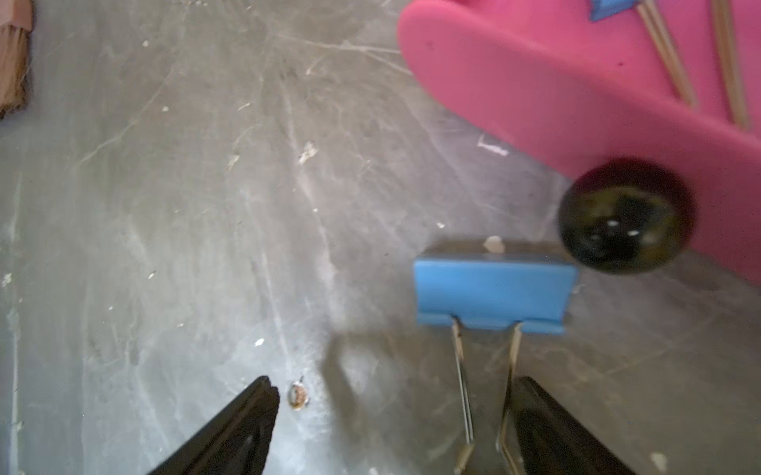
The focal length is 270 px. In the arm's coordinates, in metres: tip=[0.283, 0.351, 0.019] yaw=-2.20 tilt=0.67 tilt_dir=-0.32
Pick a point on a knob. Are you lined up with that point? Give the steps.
Knob: at (626, 215)
Where the gripper would land, going straight down: (397, 378)
Offset right in the picture: about 0.066 m
Offset up in the picture: about 0.052 m
Picture right, in the arm's axes = (cos(yaw), sin(yaw)) = (cos(-2.20), sin(-2.20)) = (-0.589, -0.808)
Picture up, in the arm's axes = (-sin(yaw), cos(yaw)) = (0.808, -0.589)
Move = offset right * picture right + offset up * picture up = 0.066 * (-0.589, -0.808) + 0.052 * (0.808, -0.589) = (0.003, -0.084) m
Target = tip + move = (0.283, 0.351) + (0.003, -0.084) = (0.286, 0.267) m
Length of the move = sqrt(0.003^2 + (-0.084)^2) = 0.084 m
Lined up (within 0.02 m)? 0.084 >= 0.02, so no
